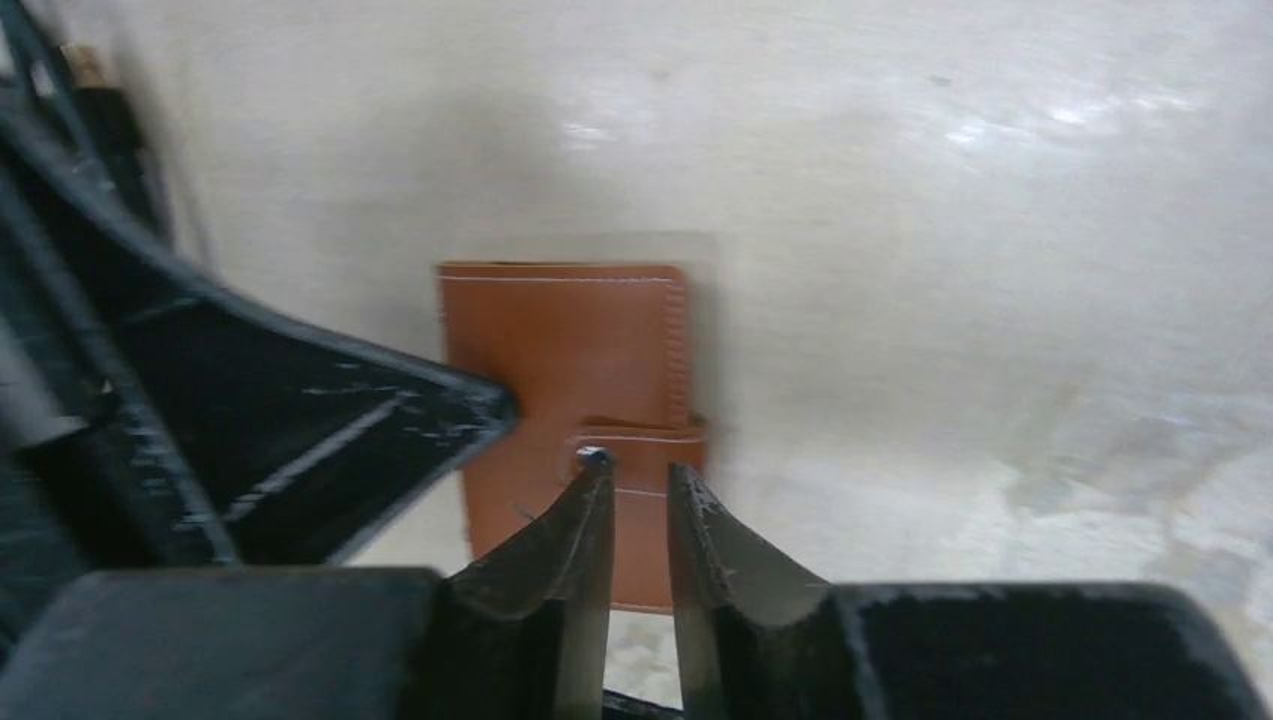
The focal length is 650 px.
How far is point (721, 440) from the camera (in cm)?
19.3
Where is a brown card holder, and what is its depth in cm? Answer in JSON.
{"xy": [572, 330], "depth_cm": 17.6}
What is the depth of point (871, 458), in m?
0.183
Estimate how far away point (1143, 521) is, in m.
0.168
